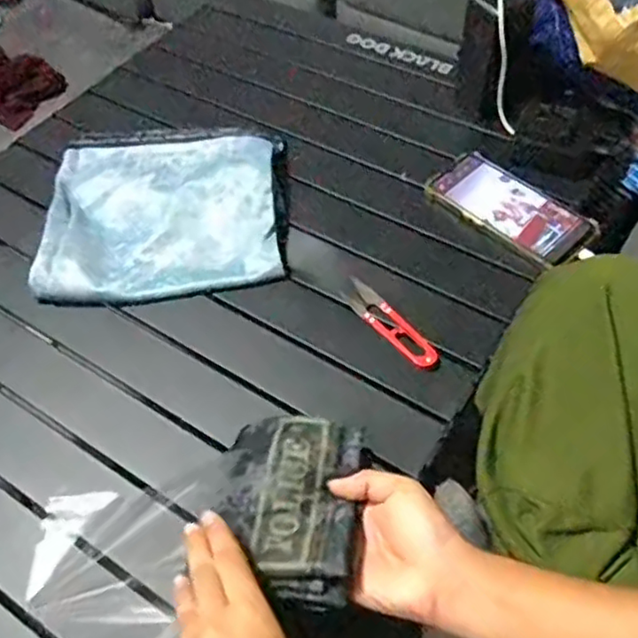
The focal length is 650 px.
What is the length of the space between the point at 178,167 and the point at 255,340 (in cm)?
23.4

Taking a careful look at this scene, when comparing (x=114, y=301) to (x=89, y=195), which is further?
(x=89, y=195)

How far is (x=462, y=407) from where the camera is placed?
0.55 m

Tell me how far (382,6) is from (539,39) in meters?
0.62

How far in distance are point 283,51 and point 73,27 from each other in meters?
1.29

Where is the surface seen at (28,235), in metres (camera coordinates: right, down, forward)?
(-0.303, -0.087, 0.677)

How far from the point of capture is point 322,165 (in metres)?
0.72

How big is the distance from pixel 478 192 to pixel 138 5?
49.97 inches

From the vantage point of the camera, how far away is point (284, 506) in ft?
1.42

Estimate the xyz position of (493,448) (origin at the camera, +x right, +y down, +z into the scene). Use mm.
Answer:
(121, 90, 449)

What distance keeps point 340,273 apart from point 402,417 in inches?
6.22

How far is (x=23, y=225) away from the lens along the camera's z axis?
688 mm

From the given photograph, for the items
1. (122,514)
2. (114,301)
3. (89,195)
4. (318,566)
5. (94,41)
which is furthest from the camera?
(94,41)

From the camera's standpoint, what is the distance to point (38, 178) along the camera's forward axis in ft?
2.39

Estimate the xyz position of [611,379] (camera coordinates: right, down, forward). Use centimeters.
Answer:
(18.2, 3.8, 40.3)

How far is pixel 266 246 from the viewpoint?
625 mm

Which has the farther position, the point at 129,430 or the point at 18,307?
the point at 18,307

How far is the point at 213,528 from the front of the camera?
0.40m

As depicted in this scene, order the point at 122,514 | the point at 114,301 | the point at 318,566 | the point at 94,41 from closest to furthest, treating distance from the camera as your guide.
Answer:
the point at 318,566
the point at 122,514
the point at 114,301
the point at 94,41

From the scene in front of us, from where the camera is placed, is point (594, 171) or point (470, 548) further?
point (594, 171)

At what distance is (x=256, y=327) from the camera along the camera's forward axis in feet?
1.96

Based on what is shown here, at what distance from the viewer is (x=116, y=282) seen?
615 mm

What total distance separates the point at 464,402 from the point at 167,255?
317 millimetres
